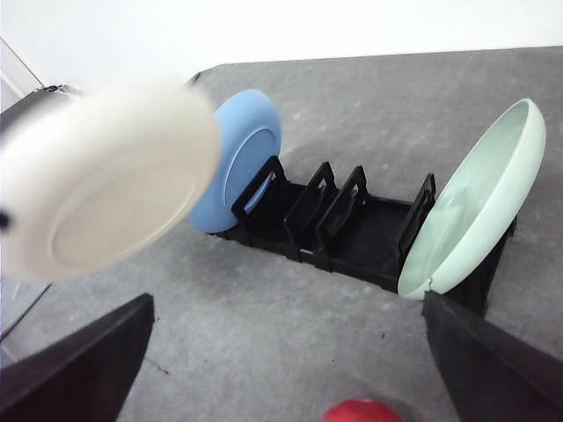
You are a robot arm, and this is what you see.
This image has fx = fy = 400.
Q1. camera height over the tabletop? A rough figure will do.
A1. 39 centimetres

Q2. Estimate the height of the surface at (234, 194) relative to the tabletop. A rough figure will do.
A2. 9 centimetres

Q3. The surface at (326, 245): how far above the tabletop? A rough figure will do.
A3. 5 centimetres

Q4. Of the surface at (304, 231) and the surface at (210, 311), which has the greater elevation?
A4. the surface at (304, 231)

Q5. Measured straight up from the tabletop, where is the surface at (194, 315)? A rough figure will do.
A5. 0 centimetres

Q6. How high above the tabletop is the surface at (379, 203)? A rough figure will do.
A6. 2 centimetres

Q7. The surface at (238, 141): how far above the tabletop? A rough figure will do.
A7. 16 centimetres

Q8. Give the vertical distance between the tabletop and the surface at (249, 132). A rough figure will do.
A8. 16 centimetres

